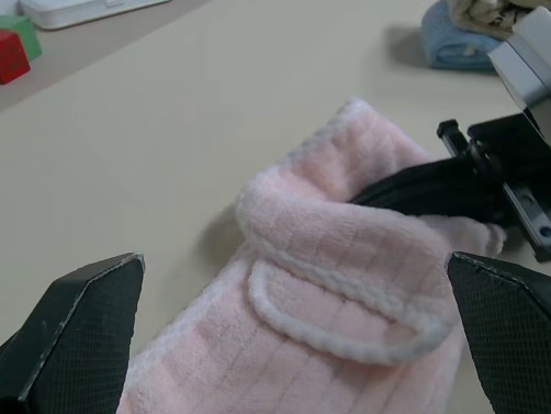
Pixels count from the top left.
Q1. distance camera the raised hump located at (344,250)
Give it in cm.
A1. 20.4 centimeters

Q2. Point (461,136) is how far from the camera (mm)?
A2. 270 millimeters

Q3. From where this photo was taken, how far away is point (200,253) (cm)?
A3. 23.7 centimeters

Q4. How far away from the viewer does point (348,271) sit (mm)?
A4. 203 millimeters

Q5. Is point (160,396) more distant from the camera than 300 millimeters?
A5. no

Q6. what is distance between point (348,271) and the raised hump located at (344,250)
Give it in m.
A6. 0.010 meters

